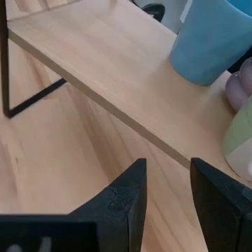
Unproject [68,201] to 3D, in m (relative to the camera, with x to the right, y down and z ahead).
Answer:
(-0.072, 0.096, 0.296)

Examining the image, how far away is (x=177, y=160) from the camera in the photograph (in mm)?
215

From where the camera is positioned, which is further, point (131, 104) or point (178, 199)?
point (178, 199)

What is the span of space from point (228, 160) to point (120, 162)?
0.18 meters

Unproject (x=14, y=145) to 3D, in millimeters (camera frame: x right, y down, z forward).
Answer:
(-147, 26, 318)

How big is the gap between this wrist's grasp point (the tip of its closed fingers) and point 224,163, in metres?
0.14

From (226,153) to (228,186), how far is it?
0.16 metres

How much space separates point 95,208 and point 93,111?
0.34 meters

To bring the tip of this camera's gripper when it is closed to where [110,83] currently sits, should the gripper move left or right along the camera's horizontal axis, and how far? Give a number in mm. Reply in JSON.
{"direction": "left", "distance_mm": 37}

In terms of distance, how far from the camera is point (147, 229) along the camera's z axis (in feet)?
1.00

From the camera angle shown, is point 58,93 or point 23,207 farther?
point 58,93

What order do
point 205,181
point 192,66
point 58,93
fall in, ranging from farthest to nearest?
point 58,93 → point 192,66 → point 205,181

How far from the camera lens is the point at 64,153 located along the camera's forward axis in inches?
13.12

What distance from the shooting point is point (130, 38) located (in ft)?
0.96

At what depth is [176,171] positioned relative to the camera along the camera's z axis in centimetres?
37.8

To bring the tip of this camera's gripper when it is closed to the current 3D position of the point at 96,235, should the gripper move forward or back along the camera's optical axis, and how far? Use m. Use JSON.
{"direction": "back", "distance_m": 0.071}

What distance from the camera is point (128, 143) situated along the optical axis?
0.38 metres

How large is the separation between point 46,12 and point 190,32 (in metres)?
0.16

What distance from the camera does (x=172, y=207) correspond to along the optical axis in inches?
13.29

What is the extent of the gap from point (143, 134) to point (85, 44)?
0.397 ft

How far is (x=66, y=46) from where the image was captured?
9.56 inches

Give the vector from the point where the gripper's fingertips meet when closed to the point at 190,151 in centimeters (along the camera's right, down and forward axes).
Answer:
(4.1, 0.5, 10.7)

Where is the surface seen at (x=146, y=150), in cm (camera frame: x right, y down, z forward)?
(3.6, 4.1, 38.4)

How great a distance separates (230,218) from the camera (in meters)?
0.06

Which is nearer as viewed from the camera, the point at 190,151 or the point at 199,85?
the point at 190,151

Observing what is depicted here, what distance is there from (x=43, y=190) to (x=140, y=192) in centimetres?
25.2

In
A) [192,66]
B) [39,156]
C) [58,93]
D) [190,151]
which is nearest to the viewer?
[190,151]
